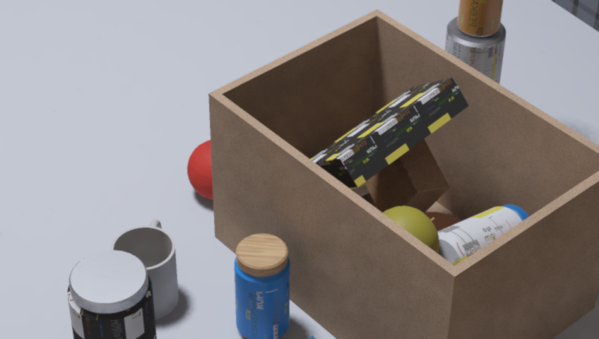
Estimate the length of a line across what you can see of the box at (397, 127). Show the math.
Physical size ≈ 17.7 cm
Opposite edges: (331, 174), (457, 85)
Apparent size = √((457 - 331)² + (174 - 85)²) = 154 px
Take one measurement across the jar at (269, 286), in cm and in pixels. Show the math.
Physical size ≈ 5.9 cm
Opposite edges: (234, 286), (289, 286)
Apparent size = 289 - 234 = 55 px
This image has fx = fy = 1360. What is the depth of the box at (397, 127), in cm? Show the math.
Distance = focal length · physical size / apparent size = 1360 · 17.7 / 154 = 156.3 cm
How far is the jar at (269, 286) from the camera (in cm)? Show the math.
Distance = focal length · physical size / apparent size = 1360 · 5.9 / 55 = 145.9 cm
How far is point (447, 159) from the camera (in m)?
1.65
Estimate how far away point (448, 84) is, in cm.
150.9
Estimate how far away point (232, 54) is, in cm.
194.5
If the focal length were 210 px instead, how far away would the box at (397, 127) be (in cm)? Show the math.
Distance = focal length · physical size / apparent size = 210 · 17.7 / 154 = 24.1 cm
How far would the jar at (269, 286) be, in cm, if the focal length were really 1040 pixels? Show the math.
Distance = focal length · physical size / apparent size = 1040 · 5.9 / 55 = 111.6 cm
